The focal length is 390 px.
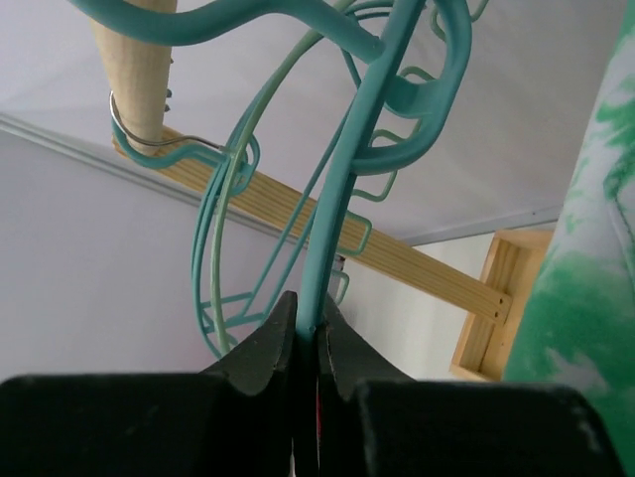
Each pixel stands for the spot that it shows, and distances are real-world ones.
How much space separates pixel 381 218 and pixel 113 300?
25.52 inches

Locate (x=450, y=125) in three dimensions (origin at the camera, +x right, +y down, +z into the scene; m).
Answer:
(0.171, -0.148, 0.495)

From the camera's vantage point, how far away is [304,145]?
63.5 centimetres

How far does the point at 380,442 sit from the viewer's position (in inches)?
1.23

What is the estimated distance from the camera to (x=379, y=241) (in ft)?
1.615

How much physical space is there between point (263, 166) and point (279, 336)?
2.238 ft

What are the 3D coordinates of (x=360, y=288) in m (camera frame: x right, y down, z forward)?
(0.110, 0.119, 0.993)

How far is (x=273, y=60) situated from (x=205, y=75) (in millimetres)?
116

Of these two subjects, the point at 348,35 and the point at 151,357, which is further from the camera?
the point at 151,357

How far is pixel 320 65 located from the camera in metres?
0.448

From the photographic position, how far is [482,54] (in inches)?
15.00

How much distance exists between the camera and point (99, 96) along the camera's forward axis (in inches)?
24.92

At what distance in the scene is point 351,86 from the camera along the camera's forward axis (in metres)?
0.469

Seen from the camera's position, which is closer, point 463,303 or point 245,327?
point 463,303

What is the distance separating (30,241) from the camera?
84.3cm

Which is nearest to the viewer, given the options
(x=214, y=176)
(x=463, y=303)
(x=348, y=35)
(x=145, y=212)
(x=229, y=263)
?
(x=348, y=35)

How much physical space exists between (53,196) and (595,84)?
3.279 ft

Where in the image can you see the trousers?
[585,288]
